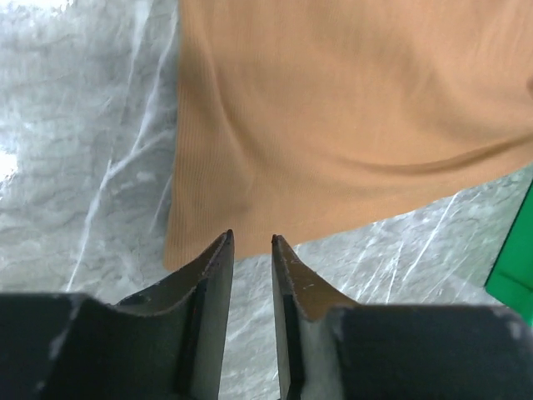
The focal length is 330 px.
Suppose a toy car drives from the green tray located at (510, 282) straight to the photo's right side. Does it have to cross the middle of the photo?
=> no
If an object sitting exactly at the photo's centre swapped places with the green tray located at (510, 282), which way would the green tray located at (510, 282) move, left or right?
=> left
